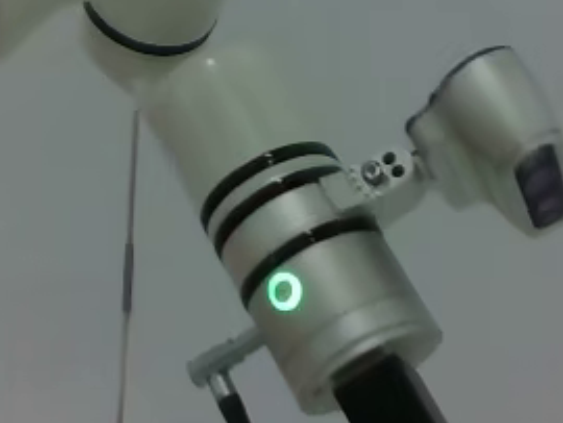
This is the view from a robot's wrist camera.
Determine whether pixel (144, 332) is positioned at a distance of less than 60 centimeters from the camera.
Nope
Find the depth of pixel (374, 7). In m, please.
0.796
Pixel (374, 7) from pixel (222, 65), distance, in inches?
12.7
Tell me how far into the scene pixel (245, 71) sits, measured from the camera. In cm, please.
49.4
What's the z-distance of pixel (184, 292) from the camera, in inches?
31.6
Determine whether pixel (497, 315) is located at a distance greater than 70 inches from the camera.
Nope
